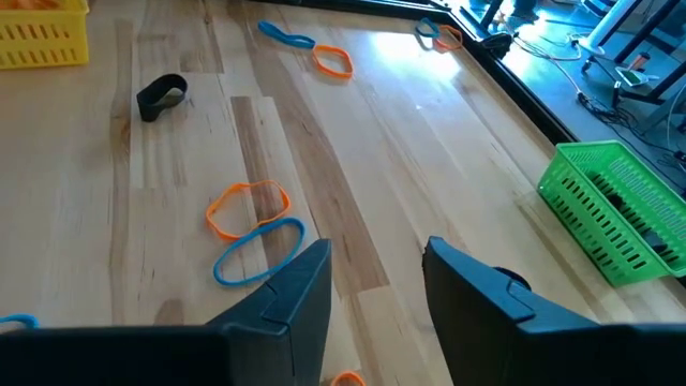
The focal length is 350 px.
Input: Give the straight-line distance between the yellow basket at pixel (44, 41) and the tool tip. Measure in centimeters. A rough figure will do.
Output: 35 cm
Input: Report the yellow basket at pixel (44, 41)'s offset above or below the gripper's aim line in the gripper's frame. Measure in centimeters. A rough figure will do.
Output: 7 cm up
